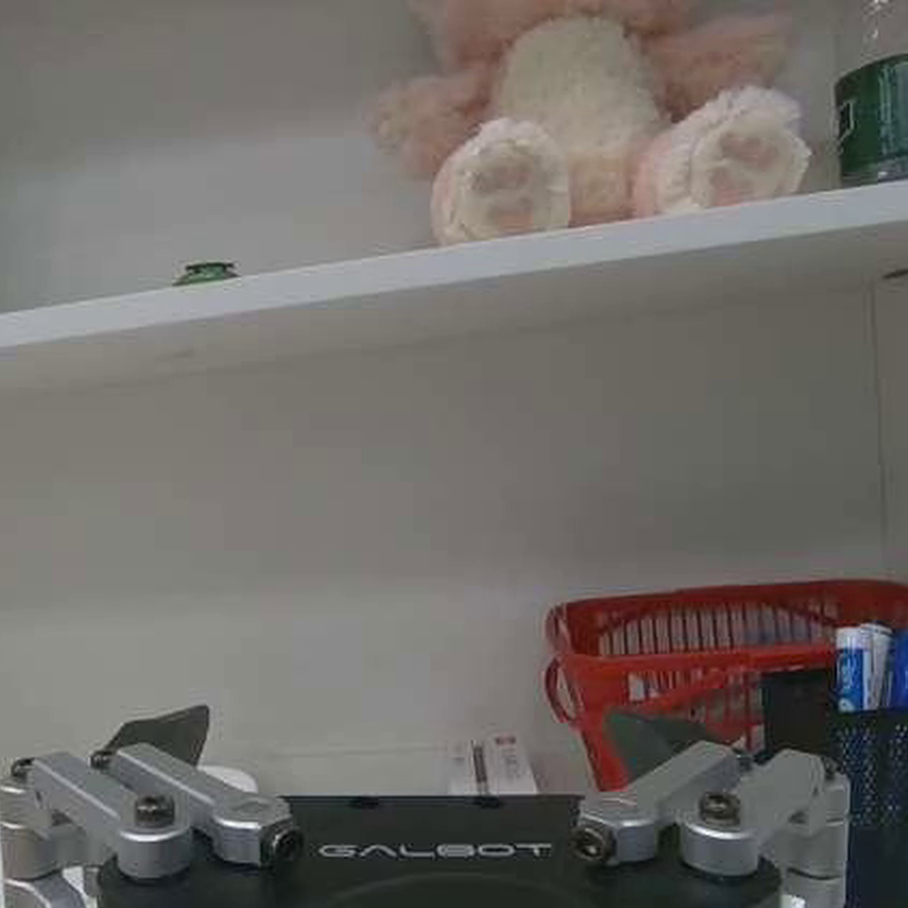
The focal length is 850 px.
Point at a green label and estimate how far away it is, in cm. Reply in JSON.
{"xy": [881, 95], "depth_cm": 46.0}
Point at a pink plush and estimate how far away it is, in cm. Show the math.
Pixel: (573, 112)
Edges: (373, 121), (799, 121)
Size in pixels = 799 - 373 = 426 px
Actual size ≈ 24.2 cm
Depth = focal length * actual size / size in pixels = 850 * 24.2 / 426 = 48.3 cm
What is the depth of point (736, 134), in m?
0.41
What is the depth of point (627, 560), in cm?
64.9
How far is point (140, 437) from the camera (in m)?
0.70
